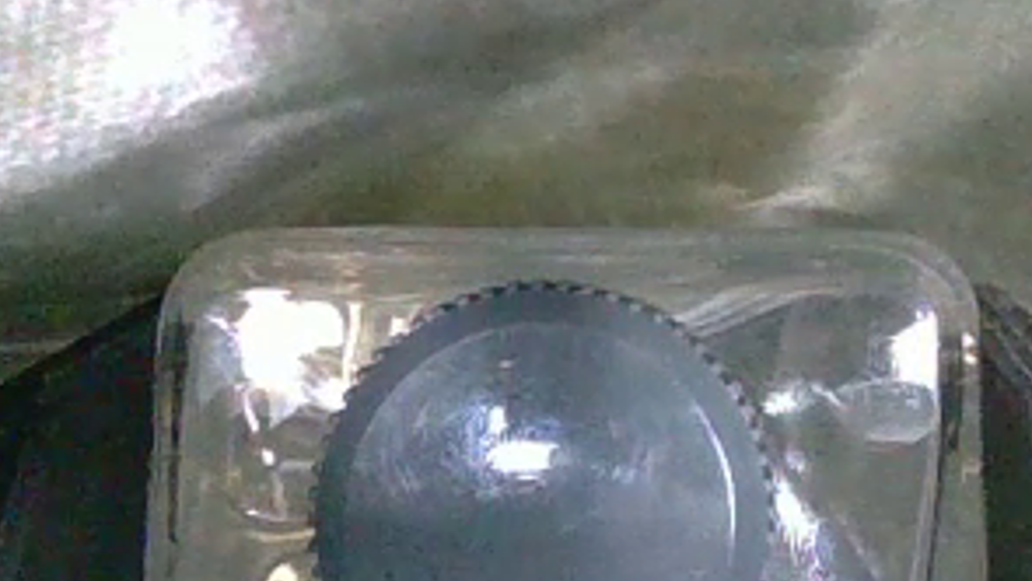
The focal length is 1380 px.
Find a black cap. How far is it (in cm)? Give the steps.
Pixel: (568, 502)
Edge pixels: (313, 516), (764, 516)
Size in pixels = 764 − 313 = 451 px
True size ≈ 3.1 cm
Distance from the camera = focal length × true size / size in pixels = 1380 × 3.1 / 451 = 9.5 cm
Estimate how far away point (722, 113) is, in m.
0.138
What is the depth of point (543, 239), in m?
0.106
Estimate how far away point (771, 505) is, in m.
0.098
